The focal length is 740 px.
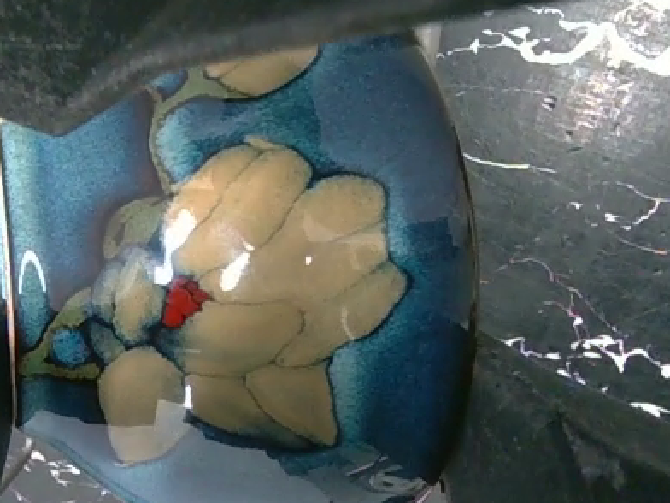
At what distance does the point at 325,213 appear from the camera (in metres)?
0.109

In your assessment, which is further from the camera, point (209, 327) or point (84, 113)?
point (209, 327)

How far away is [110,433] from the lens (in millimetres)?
116

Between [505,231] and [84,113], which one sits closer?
[84,113]

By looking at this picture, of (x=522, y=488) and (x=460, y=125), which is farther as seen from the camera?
(x=460, y=125)

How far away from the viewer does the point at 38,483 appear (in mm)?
378

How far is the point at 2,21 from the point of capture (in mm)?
57

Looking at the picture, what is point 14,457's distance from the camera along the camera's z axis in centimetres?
37.4

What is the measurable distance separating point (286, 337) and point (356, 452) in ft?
0.073

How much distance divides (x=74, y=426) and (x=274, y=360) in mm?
36

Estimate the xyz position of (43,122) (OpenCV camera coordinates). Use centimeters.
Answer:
(-3.0, -1.3, 7.3)

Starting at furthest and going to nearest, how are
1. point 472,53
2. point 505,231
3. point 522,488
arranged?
1. point 505,231
2. point 472,53
3. point 522,488

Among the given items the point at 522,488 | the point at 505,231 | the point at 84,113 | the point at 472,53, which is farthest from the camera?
the point at 505,231

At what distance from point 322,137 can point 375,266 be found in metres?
0.021

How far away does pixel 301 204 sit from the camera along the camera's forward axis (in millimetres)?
108

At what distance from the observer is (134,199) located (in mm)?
109

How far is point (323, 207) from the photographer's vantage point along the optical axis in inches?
4.29

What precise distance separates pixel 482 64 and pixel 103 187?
0.665 ft

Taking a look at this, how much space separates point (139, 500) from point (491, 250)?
21.1 cm

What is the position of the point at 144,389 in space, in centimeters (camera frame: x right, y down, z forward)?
(-3.0, 2.1, 11.2)

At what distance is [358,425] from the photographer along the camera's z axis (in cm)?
11.6

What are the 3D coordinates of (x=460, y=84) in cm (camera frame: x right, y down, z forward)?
(4.6, -6.3, 28.6)
